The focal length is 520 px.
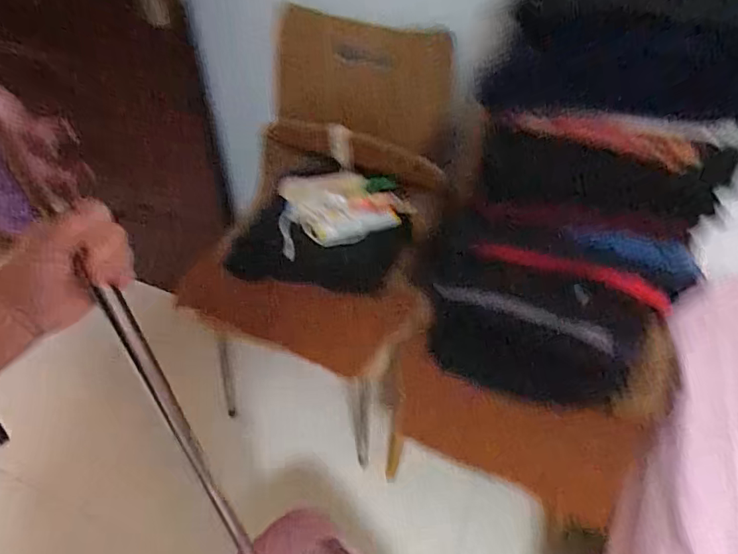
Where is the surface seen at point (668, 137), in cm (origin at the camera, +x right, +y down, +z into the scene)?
(35.5, -16.6, 63.2)

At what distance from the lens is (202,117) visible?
101.2 cm

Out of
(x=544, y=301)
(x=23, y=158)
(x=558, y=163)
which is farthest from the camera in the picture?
(x=544, y=301)

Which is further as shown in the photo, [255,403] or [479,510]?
[255,403]

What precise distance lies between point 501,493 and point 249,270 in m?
0.682

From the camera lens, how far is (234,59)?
925mm

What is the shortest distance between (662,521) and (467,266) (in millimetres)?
459

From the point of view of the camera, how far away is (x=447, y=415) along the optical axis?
103.5 cm

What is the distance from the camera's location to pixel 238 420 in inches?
49.22

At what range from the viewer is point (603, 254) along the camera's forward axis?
29.62 inches

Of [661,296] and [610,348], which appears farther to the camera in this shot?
[610,348]

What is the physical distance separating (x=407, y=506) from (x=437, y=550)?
10.1 centimetres

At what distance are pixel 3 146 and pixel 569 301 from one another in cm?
75.1

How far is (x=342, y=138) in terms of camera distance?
997 millimetres

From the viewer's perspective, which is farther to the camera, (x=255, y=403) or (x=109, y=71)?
(x=255, y=403)

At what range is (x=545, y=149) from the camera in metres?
0.694

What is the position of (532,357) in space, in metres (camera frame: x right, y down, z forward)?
(0.284, 0.141, 0.928)

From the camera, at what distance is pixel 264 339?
1.023m

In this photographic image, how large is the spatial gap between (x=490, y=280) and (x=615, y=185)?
0.792 ft

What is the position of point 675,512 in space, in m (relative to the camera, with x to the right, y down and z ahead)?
(0.429, 0.330, 0.757)

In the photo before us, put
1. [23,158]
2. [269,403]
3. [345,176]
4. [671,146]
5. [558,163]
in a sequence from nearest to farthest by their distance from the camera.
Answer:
1. [23,158]
2. [671,146]
3. [558,163]
4. [345,176]
5. [269,403]

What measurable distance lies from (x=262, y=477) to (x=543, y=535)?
61.8 centimetres

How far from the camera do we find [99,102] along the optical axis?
1.031m
